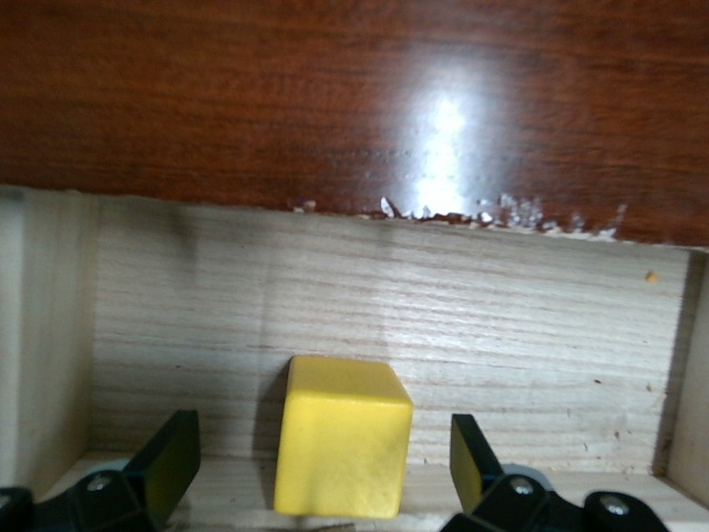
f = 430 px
How far left or right of the fingertips is the yellow block? Answer in centimetres. -> right by 0.7 centimeters
